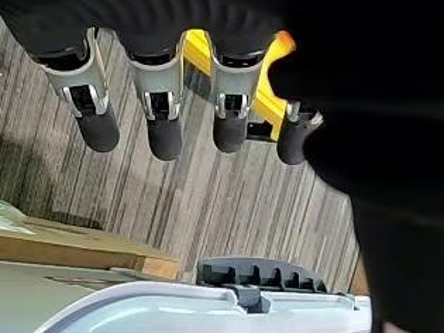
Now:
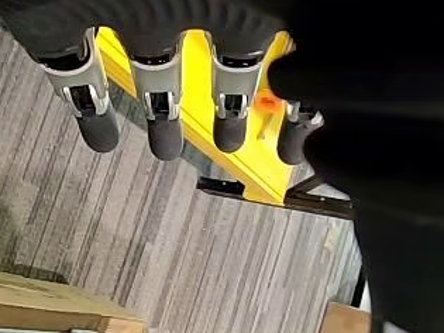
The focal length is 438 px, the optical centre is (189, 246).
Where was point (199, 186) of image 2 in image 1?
hidden
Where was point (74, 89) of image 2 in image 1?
on the gripper
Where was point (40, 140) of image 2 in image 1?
hidden
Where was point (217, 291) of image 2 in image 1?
[248, 236]
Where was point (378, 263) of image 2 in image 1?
on the gripper
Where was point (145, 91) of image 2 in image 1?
on the gripper
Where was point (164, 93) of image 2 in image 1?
on the gripper
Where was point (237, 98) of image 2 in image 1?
on the gripper
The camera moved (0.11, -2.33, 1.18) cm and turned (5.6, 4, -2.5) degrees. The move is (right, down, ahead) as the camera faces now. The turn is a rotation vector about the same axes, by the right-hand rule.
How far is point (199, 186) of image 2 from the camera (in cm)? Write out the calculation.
In image 1: hidden, so can't triangulate
Depth ≈ 92.0 cm
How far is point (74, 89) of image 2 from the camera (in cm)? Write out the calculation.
In image 1: it moves with the camera, so can't triangulate
Depth ≈ 14.6 cm
